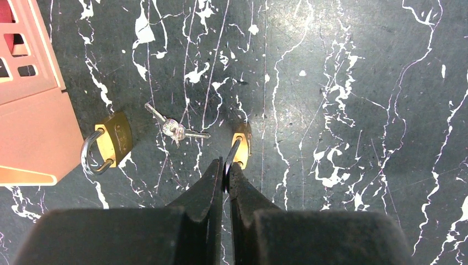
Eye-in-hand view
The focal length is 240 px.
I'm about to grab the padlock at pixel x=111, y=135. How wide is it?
Roughly 35 millimeters.
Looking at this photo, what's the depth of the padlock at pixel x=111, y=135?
Roughly 178 millimeters.
